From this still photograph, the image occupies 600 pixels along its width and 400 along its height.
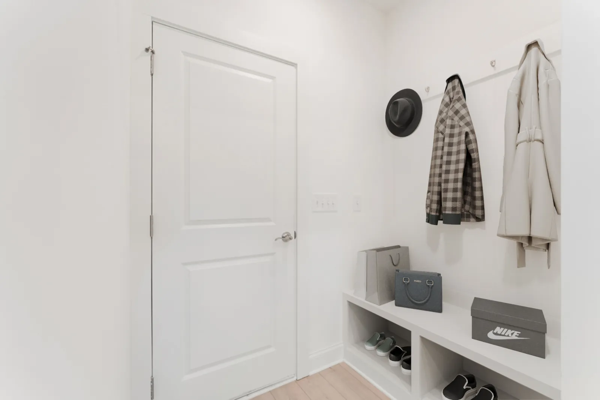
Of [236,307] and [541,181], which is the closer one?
[541,181]

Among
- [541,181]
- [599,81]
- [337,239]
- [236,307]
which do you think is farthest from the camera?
[337,239]

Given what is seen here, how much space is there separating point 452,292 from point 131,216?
5.80 feet

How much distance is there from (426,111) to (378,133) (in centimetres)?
35

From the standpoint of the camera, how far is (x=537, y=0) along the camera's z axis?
127 centimetres

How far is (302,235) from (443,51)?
4.75 feet

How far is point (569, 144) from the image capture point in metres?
0.50

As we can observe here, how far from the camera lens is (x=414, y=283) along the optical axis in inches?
60.3

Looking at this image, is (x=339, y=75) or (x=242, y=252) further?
(x=339, y=75)

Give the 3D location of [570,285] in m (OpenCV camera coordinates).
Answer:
(0.49, 0.16, 0.49)

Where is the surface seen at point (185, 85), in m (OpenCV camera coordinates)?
(-0.55, -0.55, 1.30)

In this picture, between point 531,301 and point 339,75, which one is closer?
point 531,301

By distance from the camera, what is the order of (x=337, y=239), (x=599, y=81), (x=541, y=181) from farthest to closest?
(x=337, y=239) > (x=541, y=181) > (x=599, y=81)

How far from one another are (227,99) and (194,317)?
1099mm

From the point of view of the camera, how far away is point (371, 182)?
1.95 m

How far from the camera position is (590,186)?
0.47m

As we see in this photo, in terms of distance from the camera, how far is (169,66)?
125 centimetres

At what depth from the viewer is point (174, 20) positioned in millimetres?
1244

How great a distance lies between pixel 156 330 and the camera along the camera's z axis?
3.97ft

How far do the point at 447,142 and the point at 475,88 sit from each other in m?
0.35

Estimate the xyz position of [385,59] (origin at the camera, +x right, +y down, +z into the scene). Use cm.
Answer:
(65, -107, 206)

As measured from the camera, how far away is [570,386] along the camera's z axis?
19.6 inches

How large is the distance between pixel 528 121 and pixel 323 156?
1011 mm
